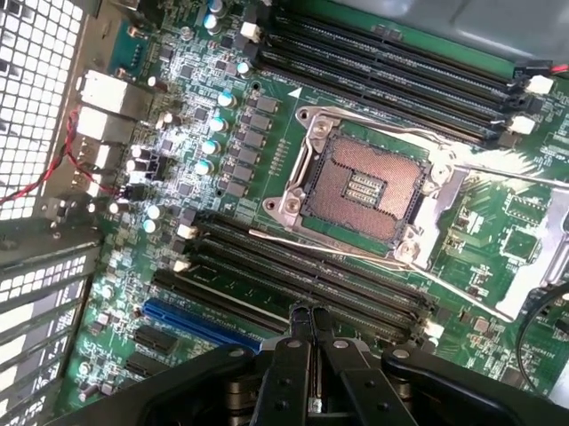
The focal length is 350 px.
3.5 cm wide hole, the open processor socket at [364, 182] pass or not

No.

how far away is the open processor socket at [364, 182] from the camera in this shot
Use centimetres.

20.0 cm.

